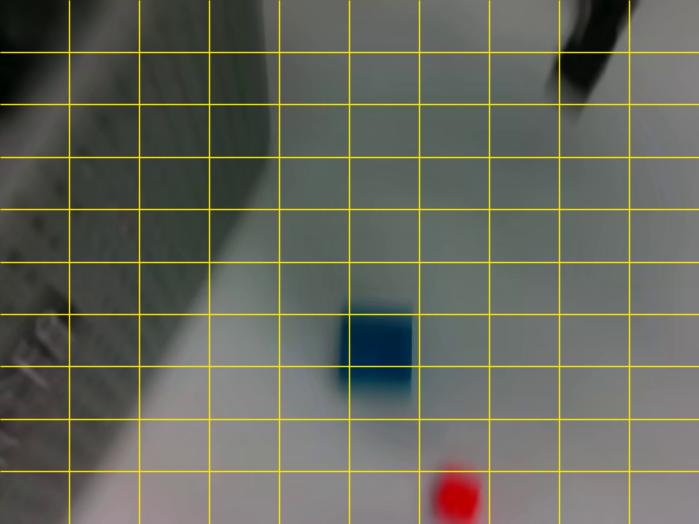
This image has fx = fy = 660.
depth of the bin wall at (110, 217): 192 mm
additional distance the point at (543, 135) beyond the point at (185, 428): 64 mm
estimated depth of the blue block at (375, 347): 303 mm
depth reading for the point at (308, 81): 367 mm
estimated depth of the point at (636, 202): 346 mm
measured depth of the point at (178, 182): 224 mm
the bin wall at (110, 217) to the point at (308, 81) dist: 201 mm
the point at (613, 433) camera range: 302 mm
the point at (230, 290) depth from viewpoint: 321 mm
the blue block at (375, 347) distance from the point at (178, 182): 124 mm
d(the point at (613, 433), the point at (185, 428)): 191 mm
